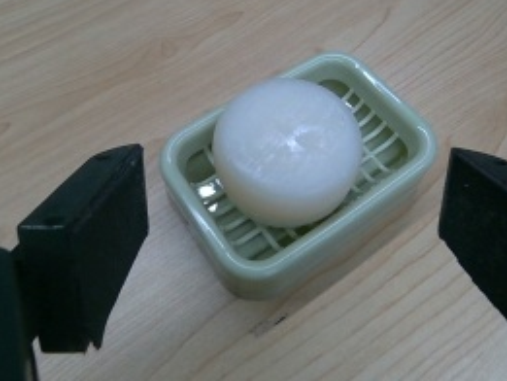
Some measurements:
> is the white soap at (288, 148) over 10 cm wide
no
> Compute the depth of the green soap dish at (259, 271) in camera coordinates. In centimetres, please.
17 cm
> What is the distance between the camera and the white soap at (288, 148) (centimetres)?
17 cm
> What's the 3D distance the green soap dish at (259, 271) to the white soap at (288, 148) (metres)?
0.05 m
